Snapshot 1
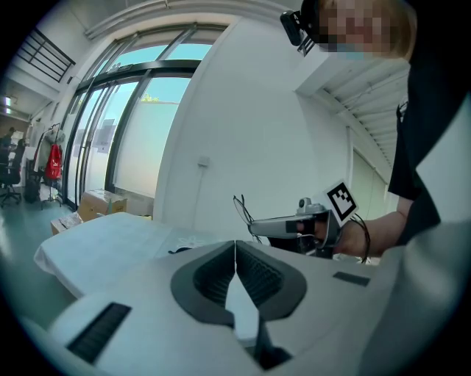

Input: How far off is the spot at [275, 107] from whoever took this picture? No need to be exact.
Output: 99 centimetres
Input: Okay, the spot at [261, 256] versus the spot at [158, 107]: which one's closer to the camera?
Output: The spot at [261, 256]
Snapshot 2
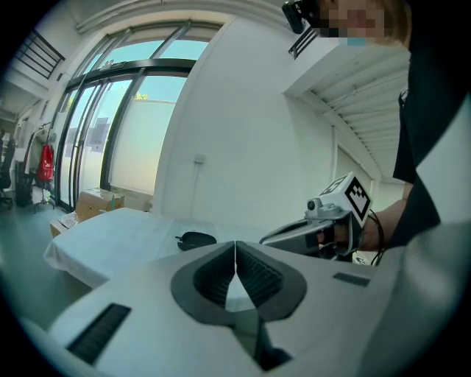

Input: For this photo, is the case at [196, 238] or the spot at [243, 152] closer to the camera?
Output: The case at [196, 238]
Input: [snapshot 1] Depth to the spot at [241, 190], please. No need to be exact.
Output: 99 centimetres
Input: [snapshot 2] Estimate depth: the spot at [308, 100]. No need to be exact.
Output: 116 centimetres
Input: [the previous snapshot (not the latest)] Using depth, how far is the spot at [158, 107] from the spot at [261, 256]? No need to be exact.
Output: 183 centimetres
